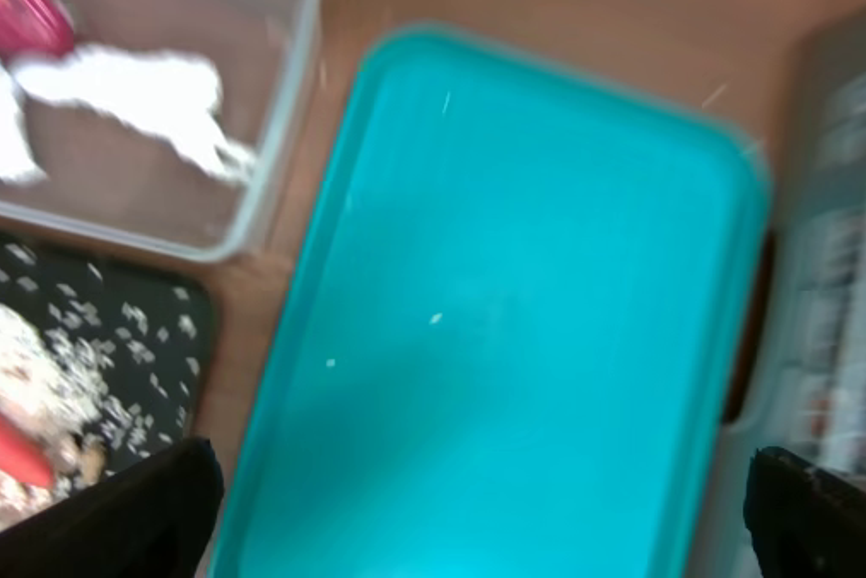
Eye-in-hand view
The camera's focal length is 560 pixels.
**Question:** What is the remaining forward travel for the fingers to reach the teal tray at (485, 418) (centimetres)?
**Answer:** 22.7 cm

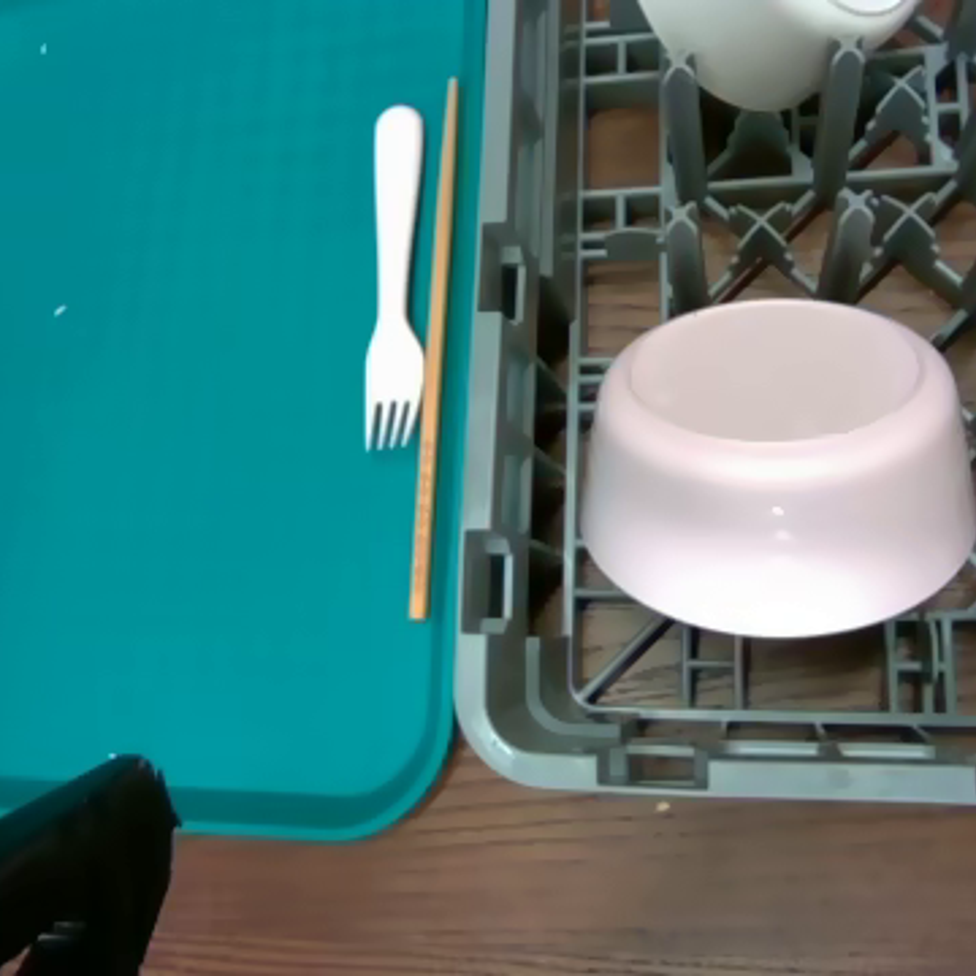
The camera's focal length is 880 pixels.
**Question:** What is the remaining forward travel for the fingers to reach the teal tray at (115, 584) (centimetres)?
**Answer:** 25.5 cm

